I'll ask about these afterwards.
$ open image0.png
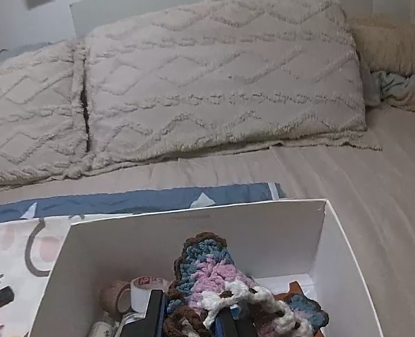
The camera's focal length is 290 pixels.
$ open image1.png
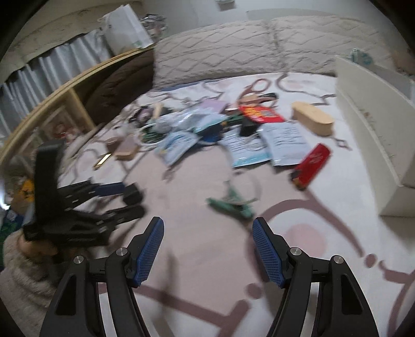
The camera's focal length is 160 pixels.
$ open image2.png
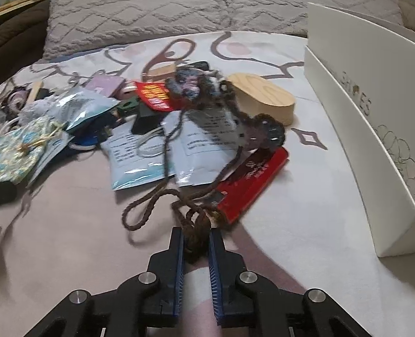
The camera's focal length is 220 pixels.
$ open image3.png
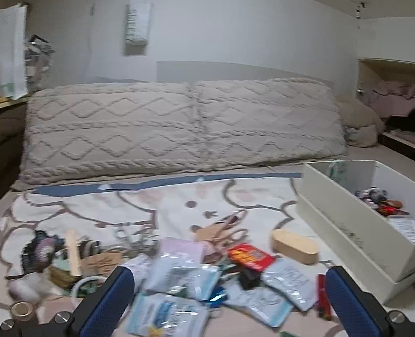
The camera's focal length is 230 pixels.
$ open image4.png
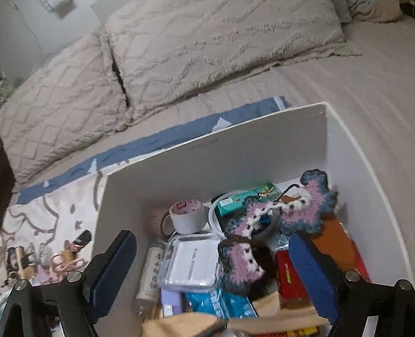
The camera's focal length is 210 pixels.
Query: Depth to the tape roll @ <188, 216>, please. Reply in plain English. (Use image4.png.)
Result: The depth is 10.2 inches.
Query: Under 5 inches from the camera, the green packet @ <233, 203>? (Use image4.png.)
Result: No
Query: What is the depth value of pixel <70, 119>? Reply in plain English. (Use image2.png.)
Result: Roughly 8.5 inches.
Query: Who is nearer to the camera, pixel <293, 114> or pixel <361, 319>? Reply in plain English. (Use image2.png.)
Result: Pixel <361, 319>.
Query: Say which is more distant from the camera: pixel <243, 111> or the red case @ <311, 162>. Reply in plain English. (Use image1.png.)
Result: I think pixel <243, 111>.
